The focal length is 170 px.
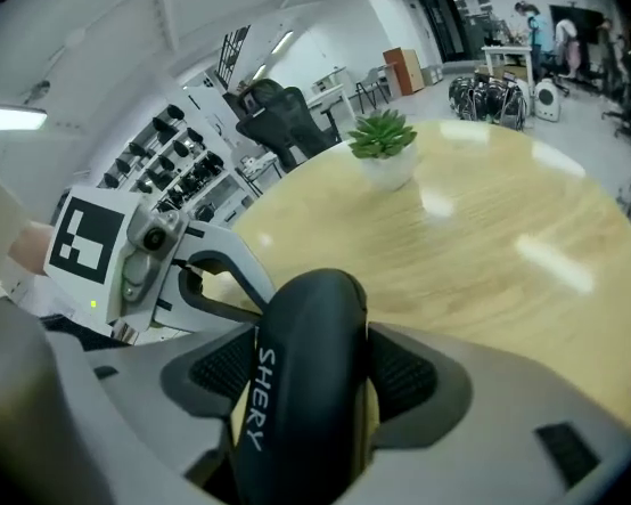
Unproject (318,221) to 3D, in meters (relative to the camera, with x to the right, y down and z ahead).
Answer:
(0.004, -0.040, 0.220)

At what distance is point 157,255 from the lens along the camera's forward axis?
4.20 inches

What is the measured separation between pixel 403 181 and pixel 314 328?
0.180m

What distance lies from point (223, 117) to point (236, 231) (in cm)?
492.7

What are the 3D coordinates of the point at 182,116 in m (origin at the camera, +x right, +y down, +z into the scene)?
(-1.658, -1.673, 1.437)

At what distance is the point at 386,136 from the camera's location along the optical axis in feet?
0.450

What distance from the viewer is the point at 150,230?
0.094 m

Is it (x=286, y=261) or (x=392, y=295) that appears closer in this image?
(x=392, y=295)

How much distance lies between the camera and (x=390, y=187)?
18.3cm

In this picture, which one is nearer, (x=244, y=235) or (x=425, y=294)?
(x=425, y=294)

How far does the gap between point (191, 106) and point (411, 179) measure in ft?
9.348

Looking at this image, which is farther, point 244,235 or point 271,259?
point 244,235

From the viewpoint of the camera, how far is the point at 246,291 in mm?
138

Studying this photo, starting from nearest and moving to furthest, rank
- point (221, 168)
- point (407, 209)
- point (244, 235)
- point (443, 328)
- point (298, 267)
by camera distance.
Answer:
point (443, 328)
point (407, 209)
point (298, 267)
point (244, 235)
point (221, 168)

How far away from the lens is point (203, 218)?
2304mm

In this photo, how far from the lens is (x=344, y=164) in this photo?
27.5cm

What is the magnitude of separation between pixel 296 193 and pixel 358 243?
0.581ft

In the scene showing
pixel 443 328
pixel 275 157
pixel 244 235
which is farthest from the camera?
pixel 275 157

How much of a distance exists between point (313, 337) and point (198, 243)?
0.383 ft

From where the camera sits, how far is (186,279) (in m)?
0.121

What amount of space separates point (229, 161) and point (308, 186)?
2519 millimetres

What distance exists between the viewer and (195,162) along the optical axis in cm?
188.5

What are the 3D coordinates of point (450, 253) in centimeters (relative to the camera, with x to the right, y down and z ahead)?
(10.7, 0.2, 11.8)
